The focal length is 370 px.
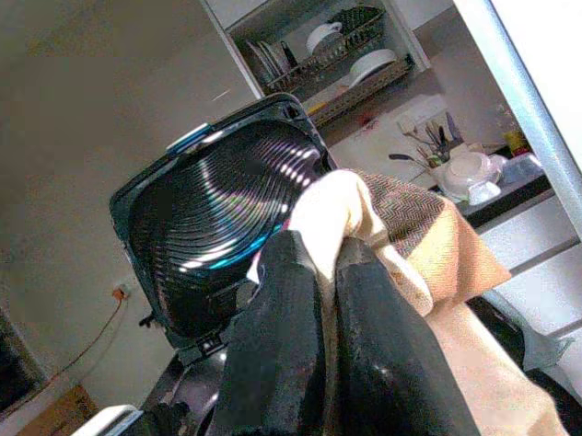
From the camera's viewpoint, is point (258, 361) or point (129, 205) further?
point (129, 205)

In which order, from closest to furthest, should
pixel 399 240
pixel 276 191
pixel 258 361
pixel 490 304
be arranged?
pixel 258 361
pixel 399 240
pixel 490 304
pixel 276 191

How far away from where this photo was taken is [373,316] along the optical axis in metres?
0.065

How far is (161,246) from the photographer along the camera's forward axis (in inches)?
34.38

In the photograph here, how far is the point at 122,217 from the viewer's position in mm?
914

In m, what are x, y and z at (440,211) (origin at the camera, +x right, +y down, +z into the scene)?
(0.047, -0.002, 0.117)

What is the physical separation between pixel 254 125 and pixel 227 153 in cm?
9.1

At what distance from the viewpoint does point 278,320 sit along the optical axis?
63mm

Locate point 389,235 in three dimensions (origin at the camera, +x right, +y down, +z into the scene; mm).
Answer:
(29, 5, 109)

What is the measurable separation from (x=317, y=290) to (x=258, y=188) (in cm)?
77.9

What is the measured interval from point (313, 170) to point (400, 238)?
721 mm

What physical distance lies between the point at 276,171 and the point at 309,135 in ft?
0.365

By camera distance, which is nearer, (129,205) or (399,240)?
(399,240)

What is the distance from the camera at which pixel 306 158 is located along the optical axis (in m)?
0.825

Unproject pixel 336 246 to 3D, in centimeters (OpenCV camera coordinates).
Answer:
(1.0, 0.7, 8.4)

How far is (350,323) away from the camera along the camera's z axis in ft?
0.219

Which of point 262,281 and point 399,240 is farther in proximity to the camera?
point 399,240

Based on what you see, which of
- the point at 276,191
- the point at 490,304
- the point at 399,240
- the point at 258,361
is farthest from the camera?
the point at 276,191

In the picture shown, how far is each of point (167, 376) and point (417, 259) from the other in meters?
0.843

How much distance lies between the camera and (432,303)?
0.106 meters

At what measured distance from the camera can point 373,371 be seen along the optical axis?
0.058 m

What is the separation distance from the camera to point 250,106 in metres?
0.852

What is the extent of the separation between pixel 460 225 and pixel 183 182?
0.840m
